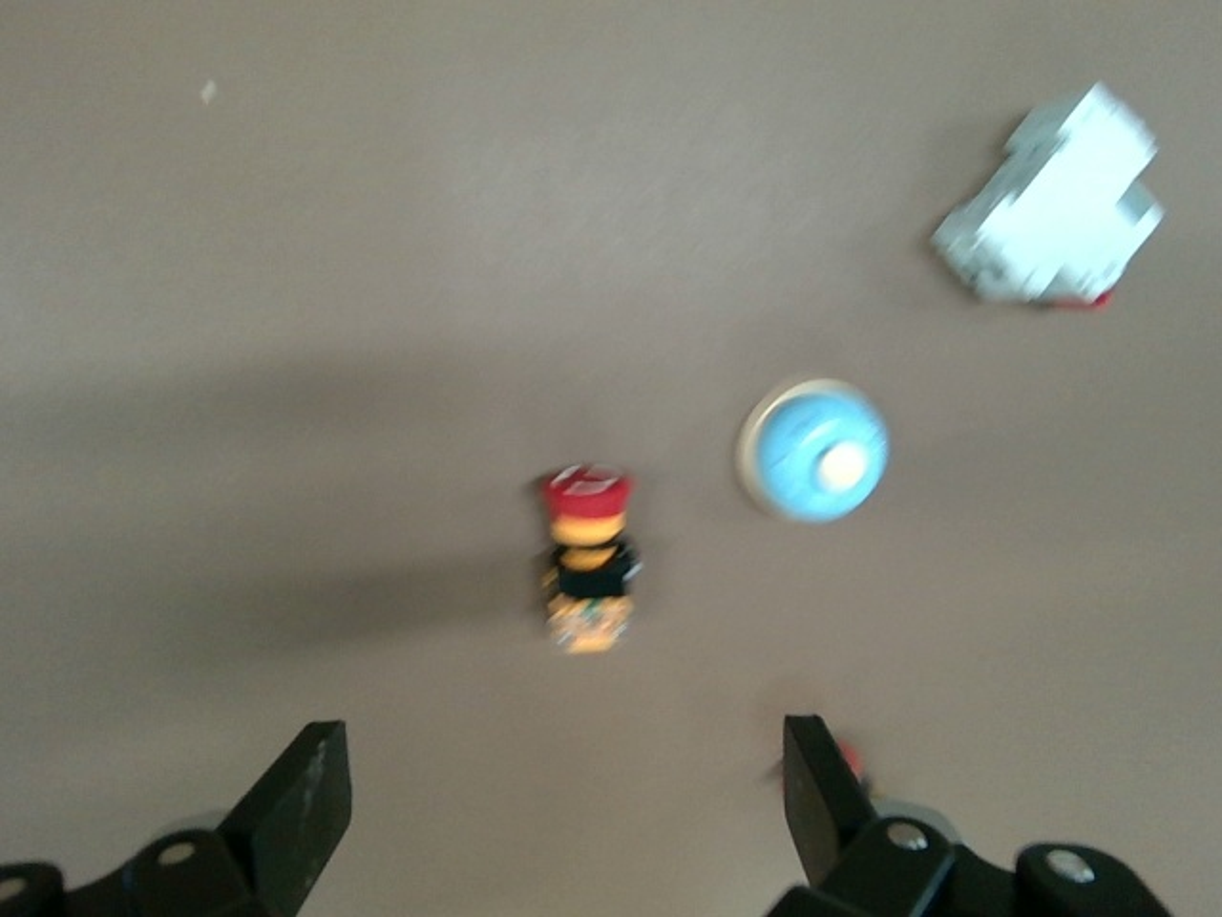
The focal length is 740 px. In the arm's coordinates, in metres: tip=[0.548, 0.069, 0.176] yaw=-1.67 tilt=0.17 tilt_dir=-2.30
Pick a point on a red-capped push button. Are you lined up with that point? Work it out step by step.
Red-capped push button: at (587, 562)
Where the gripper would land: (534, 510)
Error right in the picture ≈ 0.022 m
Error up in the picture ≈ -0.017 m
Picture right, in the arm's axes = (cos(yaw), sin(yaw)) = (cos(-1.67), sin(-1.67)) = (-0.099, -0.995)
Picture up, in the arm's axes = (-sin(yaw), cos(yaw)) = (0.995, -0.099)
Move = error right × picture right + error up × picture up = 0.022 × (-0.099, -0.995) + (-0.017) × (0.995, -0.099) = (-0.019, -0.020) m
New position = tip + move = (0.548, 0.069) + (-0.019, -0.020) = (0.529, 0.049) m
Distance to move = √((-0.019)² + (-0.020)²) = 0.028 m
Lined up (within 0.02 m)? 0.028 ≥ 0.02, so no
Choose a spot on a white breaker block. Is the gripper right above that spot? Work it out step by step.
White breaker block: at (1051, 201)
Where the gripper would land: (534, 510)
Error right in the picture ≈ 0.221 m
Error up in the picture ≈ 0.133 m
Picture right, in the arm's axes = (cos(yaw), sin(yaw)) = (cos(-1.67), sin(-1.67)) = (-0.099, -0.995)
Picture up, in the arm's axes = (-sin(yaw), cos(yaw)) = (0.995, -0.099)
Move = error right × picture right + error up × picture up = 0.221 × (-0.099, -0.995) + 0.133 × (0.995, -0.099) = (0.110, -0.233) m
New position = tip + move = (0.548, 0.069) + (0.110, -0.233) = (0.658, -0.164) m
Distance to move = √(0.110² + (-0.233)²) = 0.258 m
Lined up (within 0.02 m)? 0.258 ≥ 0.02, so no
